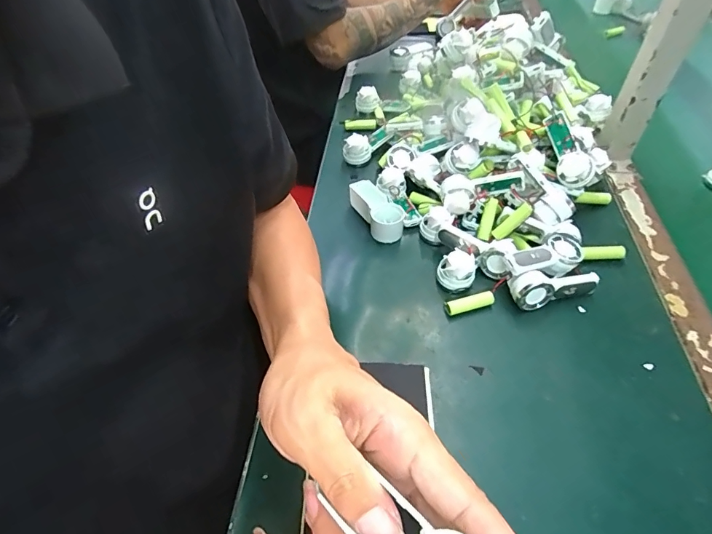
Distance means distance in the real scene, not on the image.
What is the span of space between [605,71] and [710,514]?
3.580 ft

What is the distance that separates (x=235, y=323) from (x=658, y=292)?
0.459 m

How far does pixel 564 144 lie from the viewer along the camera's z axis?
53.4 centimetres

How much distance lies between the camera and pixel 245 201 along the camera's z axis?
0.300 m

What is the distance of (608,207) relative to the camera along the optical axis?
579 millimetres

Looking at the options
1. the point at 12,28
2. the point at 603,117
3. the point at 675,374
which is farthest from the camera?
the point at 603,117

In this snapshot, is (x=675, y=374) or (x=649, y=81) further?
(x=649, y=81)

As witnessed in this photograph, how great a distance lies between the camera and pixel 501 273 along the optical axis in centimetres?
47.8

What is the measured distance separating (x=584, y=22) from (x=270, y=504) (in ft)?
4.647

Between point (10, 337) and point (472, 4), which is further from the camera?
point (472, 4)

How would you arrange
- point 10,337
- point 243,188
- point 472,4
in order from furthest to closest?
point 472,4, point 243,188, point 10,337

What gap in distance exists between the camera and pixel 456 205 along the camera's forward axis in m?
0.505

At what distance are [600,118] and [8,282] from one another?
77.6 centimetres

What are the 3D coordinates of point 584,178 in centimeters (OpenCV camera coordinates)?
(27.3, -10.6, 51.1)

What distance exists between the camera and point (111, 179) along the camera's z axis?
0.229 metres

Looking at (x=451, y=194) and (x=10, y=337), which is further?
(x=451, y=194)

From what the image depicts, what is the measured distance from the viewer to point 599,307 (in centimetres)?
46.0

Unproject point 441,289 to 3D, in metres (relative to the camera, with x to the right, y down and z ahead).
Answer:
(0.096, 0.026, 0.480)

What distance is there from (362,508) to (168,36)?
0.258 m

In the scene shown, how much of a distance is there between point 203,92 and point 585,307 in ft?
1.401

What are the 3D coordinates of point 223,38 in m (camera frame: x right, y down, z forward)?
(-0.082, -0.140, 0.262)

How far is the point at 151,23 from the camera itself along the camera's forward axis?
0.744 ft

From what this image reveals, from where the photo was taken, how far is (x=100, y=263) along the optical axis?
9.46 inches
